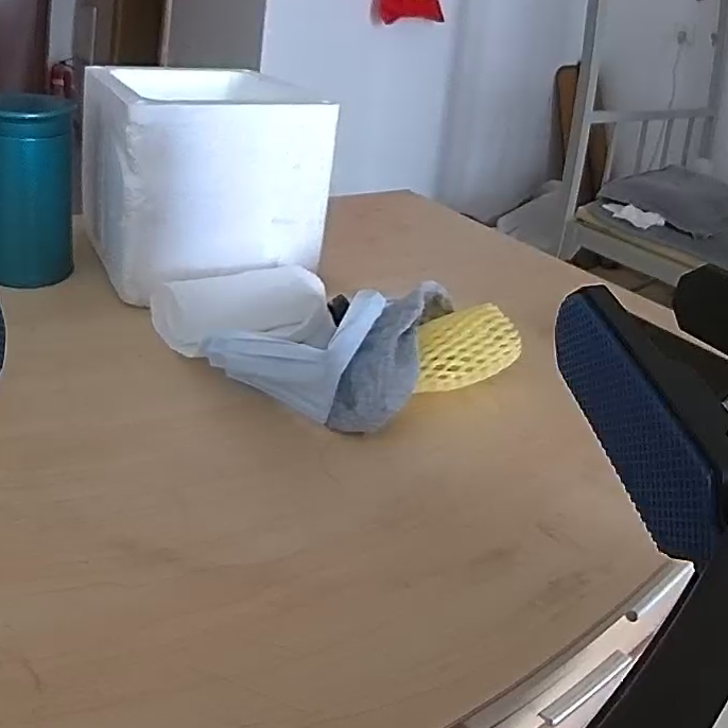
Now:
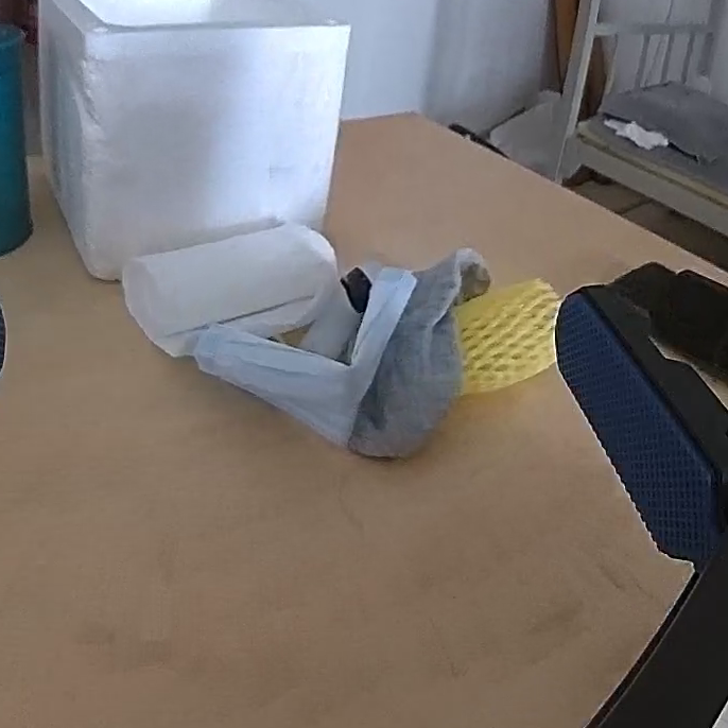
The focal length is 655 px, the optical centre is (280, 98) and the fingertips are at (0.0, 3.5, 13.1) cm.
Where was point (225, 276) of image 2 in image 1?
[234, 301]
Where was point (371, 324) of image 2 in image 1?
[346, 328]
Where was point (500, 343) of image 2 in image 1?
[453, 348]
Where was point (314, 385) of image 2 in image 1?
[300, 368]
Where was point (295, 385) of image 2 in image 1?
[286, 368]
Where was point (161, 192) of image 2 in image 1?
[184, 234]
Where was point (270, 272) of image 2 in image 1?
[270, 300]
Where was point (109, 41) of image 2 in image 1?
[147, 111]
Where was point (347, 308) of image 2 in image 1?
[330, 323]
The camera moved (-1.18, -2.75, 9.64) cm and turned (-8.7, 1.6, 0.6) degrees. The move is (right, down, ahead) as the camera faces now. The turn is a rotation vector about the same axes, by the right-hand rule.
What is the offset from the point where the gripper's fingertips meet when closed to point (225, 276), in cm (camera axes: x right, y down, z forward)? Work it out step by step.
Same point in image 1: (234, 301)
Lens distortion: small
Corrected for the turn = (234, 301) rotated by (8.7, -1.6, -0.6) degrees = (219, 197)
Parallax in y = 197 - 276 = -79 px
Pixels from centre = 197 - 98 = 99 px
Depth = (focal length * move down - pixels from centre * move ahead) / parallax = (655 * (-2.75) - 99 * 9.64) / (-79) = (-1801.25 - 954.36) / (-79) = -2755.61 / (-79) = 34.9 cm
Right of the camera ≈ -3.0 cm
Down from the camera ≈ 9.8 cm
From the fingertips = (right, down, depth) - fingertips = (-3.0, 9.8, 34.9) - (0.0, 3.5, 13.1) = (-3.0, 6.3, 21.8) cm
Between the fingers? no
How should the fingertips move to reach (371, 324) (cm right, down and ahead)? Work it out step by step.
Same point in image 1: (346, 328)
Lens distortion: small
Corrected for the turn = (346, 328) rotated by (8.7, -1.6, -0.6) degrees = (327, 220)
Parallax in y = 220 - 324 = -104 px
Pixels from centre = 220 - 98 = 122 px
Depth = (focal length * move down - pixels from centre * move ahead) / parallax = (655 * (-2.75) - 122 * 9.64) / (-104) = (-1801.25 - 1176.08) / (-104) = -2977.33 / (-104) = 28.6 cm
Right of the camera ≈ 4.2 cm
Down from the camera ≈ 10.4 cm
From the fingertips = (right, down, depth) - fingertips = (4.2, 10.4, 28.6) - (0.0, 3.5, 13.1) = (4.2, 6.9, 15.5) cm
Between the fingers? no
